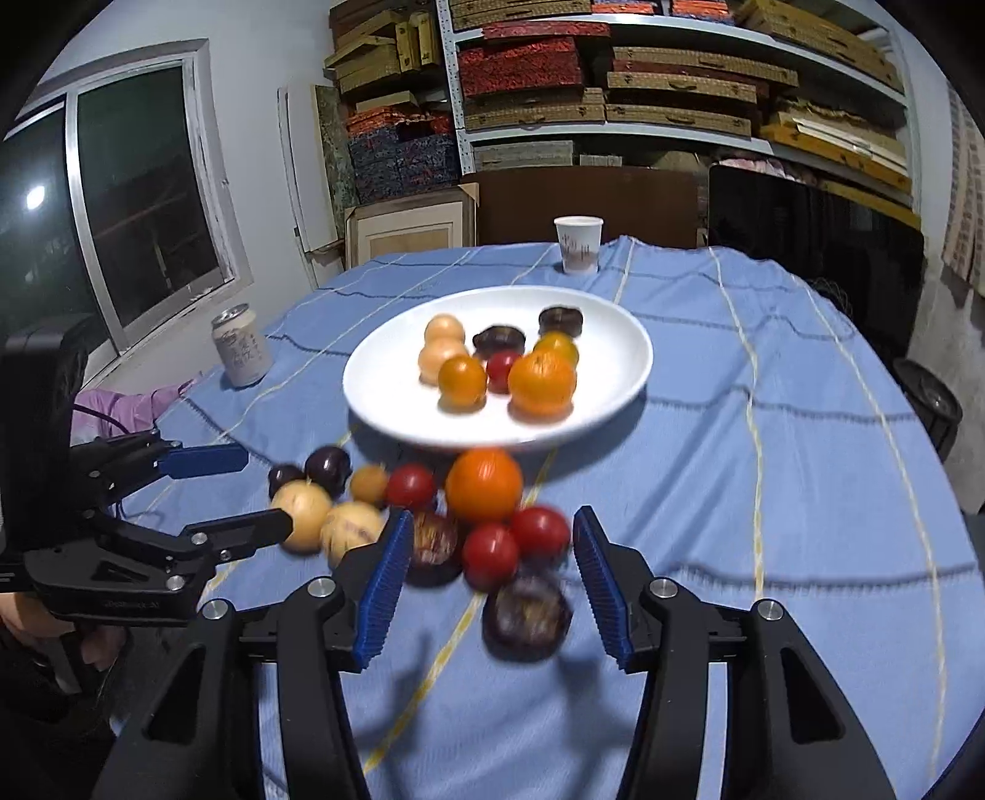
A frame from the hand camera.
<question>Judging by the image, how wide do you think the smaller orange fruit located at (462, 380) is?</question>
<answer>around 0.037 m</answer>
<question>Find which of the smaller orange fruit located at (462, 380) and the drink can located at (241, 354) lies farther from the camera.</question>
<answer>the drink can</answer>
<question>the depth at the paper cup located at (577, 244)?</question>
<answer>around 0.501 m</answer>
